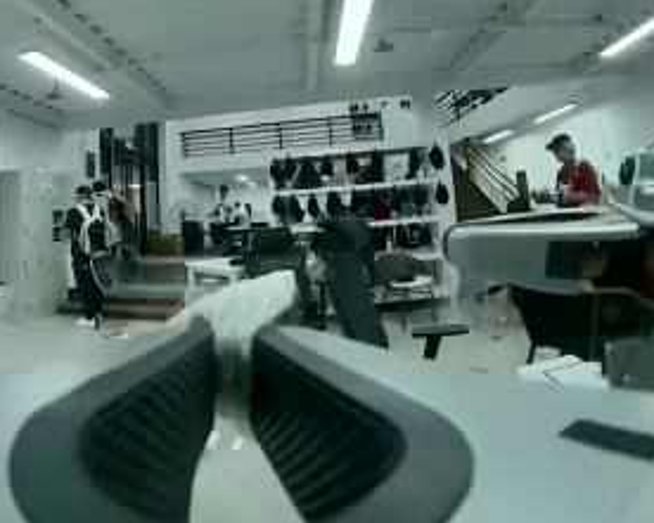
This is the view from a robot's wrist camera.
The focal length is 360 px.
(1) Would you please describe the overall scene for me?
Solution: This is a wide view of a bright indoor workspace with white walls, strip lights, tables and dark chairs. Shelves holding many dark items stand in the background, near a staircase and an upper railing. A few people are around the room, including one in a red top on the right and one with a backpack on the left.
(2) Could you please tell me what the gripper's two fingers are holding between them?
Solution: A whitish, crumpled, cloth-like item
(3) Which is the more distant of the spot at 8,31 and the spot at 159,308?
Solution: The spot at 159,308 is deeper.
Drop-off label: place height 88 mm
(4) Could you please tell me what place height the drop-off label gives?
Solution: The label gives a place height of 88 mm.
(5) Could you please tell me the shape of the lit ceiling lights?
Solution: The ceiling lights are long, narrow rectangular strips.
